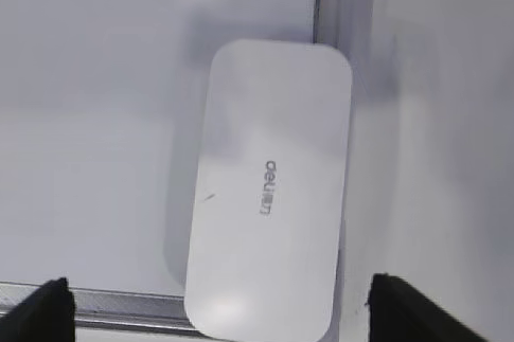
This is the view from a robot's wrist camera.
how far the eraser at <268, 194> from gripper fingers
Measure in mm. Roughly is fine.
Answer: 100 mm.
